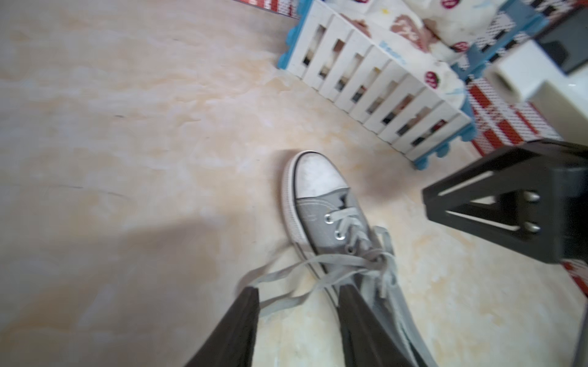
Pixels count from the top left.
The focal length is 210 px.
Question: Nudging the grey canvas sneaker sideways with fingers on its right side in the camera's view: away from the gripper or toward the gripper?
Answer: Toward the gripper

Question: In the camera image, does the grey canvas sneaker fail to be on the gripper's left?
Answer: Yes

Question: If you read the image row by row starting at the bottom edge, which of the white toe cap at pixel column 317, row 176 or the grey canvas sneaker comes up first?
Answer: The grey canvas sneaker

